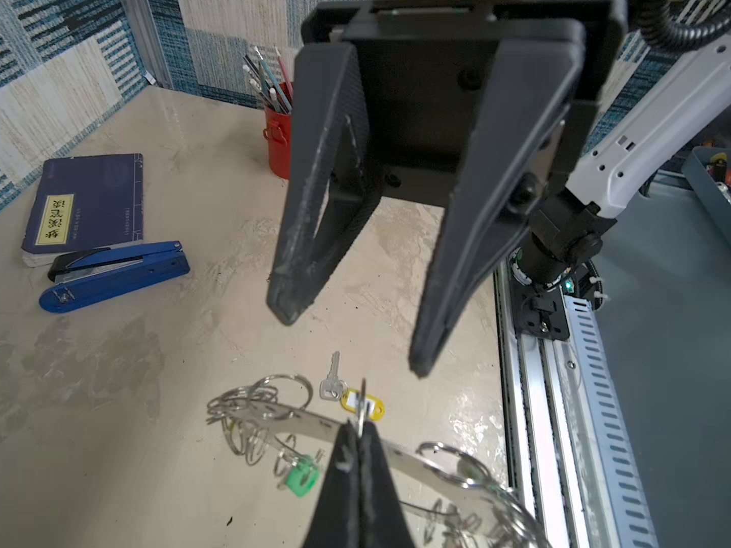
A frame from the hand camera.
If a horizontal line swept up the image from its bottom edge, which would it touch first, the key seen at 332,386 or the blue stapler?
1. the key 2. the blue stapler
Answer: 1
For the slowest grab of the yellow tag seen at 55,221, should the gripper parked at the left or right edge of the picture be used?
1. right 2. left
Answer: 1
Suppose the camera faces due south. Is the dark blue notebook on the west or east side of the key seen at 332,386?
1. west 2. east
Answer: 2
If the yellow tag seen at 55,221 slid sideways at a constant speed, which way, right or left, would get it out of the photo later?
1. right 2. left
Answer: 1
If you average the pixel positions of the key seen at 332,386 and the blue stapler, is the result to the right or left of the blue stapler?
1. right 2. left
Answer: 1
